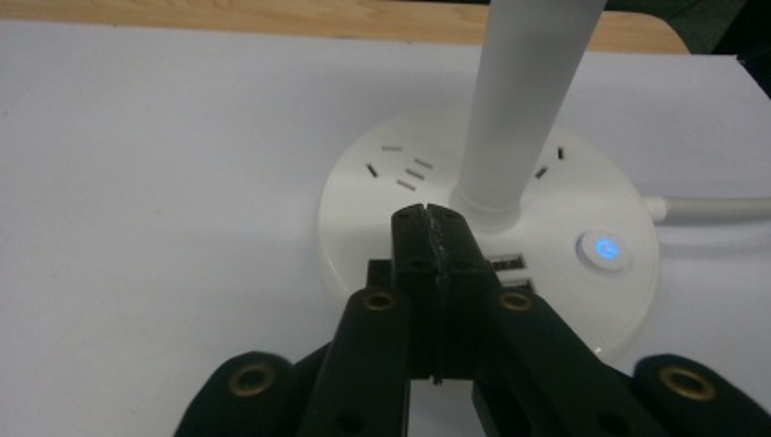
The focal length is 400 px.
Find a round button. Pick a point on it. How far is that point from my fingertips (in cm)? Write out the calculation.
Where the fingertips would meet: at (416, 241), depth ≈ 11.2 cm
Round button: at (602, 250), depth ≈ 12.7 cm
Ahead = object depth − fingertip depth = 12.7 − 11.2 = 1.5 cm
Right of the fingertips ≈ 6.1 cm
Down from the fingertips ≈ 0.4 cm
Distance = √(ahead² + right² + down²) = √(1.5² + 6.1² + 0.4²) = 6.3 cm
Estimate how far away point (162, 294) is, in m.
0.151
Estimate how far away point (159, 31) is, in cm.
26.7
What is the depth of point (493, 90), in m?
0.096
